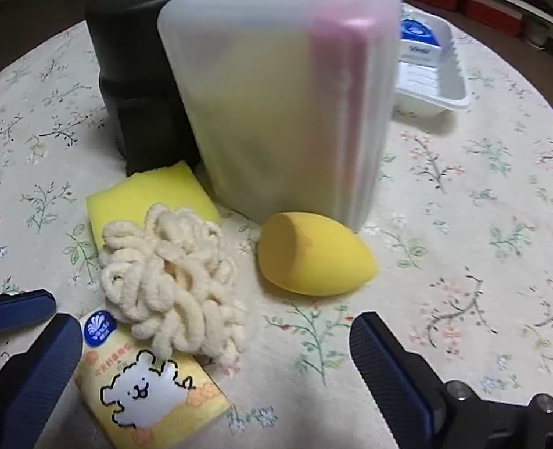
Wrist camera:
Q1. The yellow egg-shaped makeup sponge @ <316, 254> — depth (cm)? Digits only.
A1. 15.4

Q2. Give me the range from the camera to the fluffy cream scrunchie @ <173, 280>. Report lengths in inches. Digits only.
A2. 4.8

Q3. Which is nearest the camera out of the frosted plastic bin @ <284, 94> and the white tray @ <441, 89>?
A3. frosted plastic bin

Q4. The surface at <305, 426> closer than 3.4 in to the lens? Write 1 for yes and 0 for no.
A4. 0

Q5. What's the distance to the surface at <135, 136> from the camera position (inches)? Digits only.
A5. 7.9

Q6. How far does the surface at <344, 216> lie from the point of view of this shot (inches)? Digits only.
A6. 7.2

